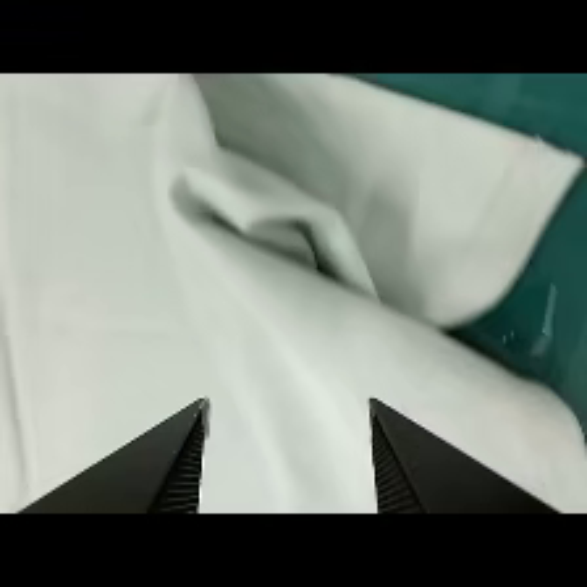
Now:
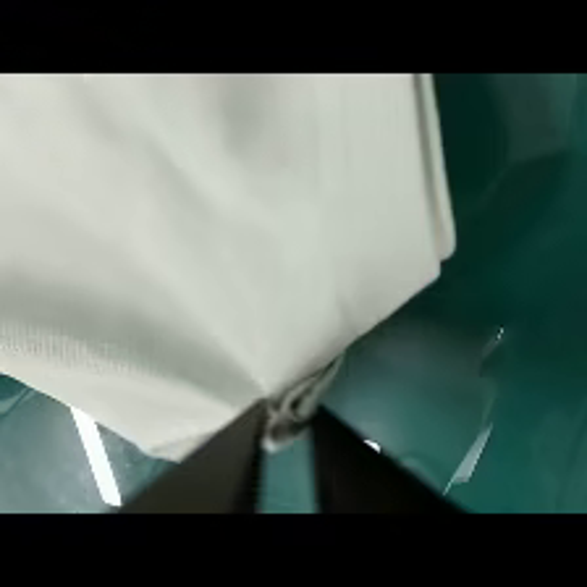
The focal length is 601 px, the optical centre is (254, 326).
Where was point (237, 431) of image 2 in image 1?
on the gripper
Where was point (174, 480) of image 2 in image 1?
on the gripper
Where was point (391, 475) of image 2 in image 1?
on the gripper
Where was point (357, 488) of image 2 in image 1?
on the gripper
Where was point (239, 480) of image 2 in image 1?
on the gripper
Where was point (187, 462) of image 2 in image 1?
on the gripper
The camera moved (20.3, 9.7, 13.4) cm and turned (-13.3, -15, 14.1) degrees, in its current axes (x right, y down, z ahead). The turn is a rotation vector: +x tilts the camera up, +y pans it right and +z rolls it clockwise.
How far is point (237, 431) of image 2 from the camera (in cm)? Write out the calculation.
Match in image 1: it moves with the camera, so can't triangulate
Depth by eye ≈ 14.1 cm
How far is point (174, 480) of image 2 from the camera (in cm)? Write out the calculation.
Match in image 1: it moves with the camera, so can't triangulate
Depth by eye ≈ 11.6 cm
